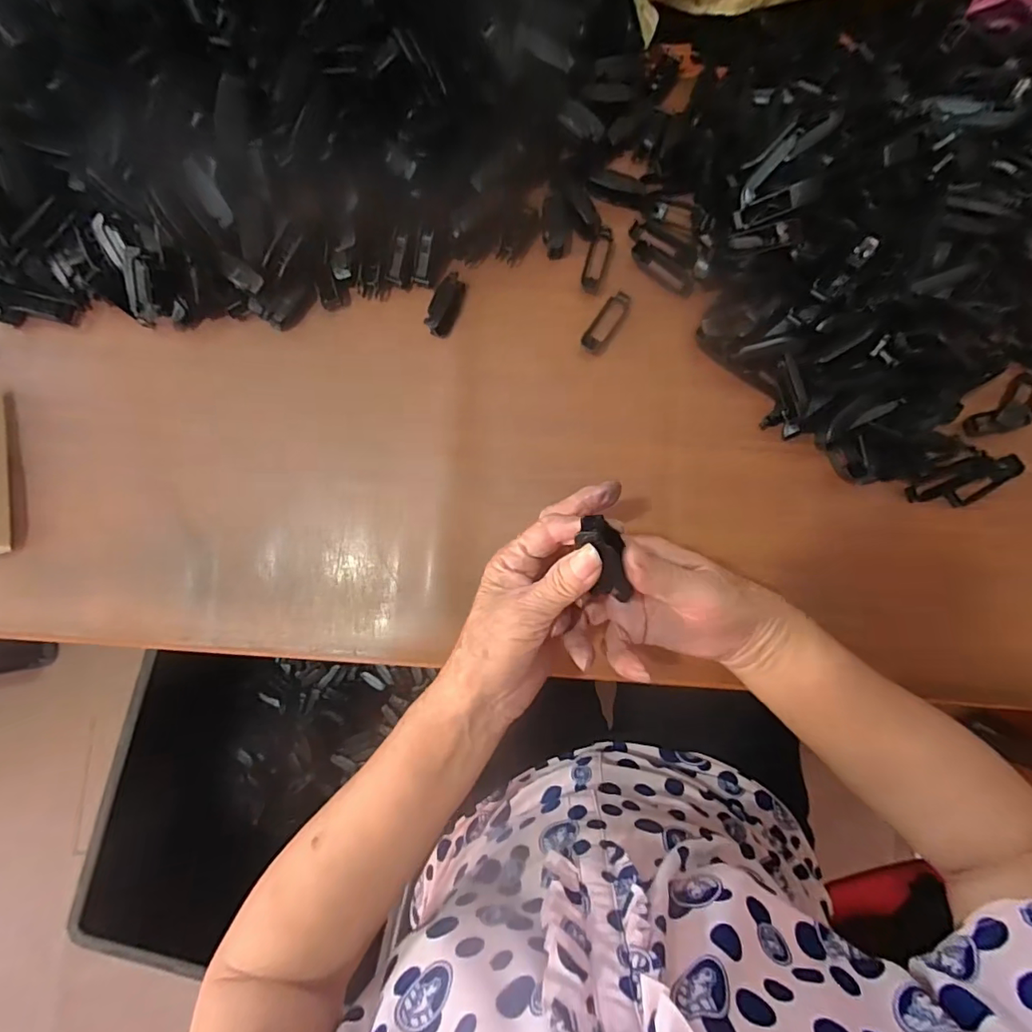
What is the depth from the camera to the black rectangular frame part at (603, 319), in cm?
40.6
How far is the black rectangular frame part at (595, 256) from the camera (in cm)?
41.3
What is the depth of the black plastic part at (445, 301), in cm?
41.0
